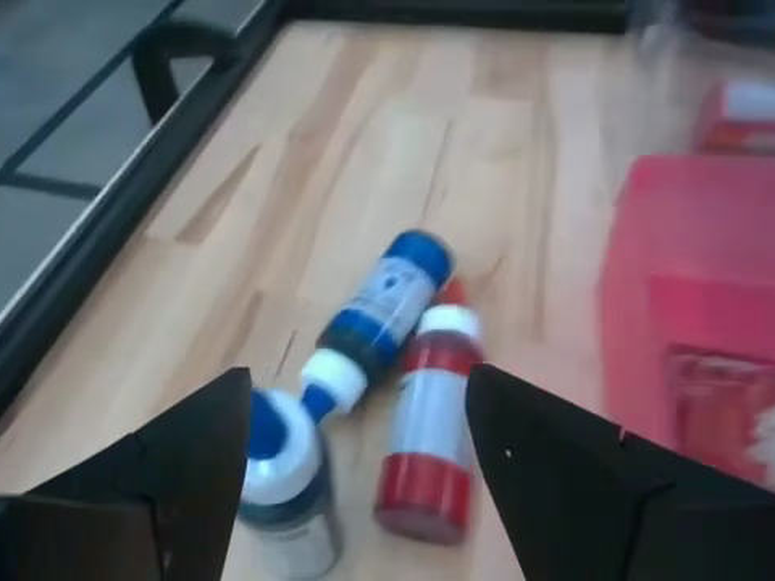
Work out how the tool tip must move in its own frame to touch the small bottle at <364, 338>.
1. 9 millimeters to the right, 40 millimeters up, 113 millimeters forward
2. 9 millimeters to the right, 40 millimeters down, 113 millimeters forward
2.
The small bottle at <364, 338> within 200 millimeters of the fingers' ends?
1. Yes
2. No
1.
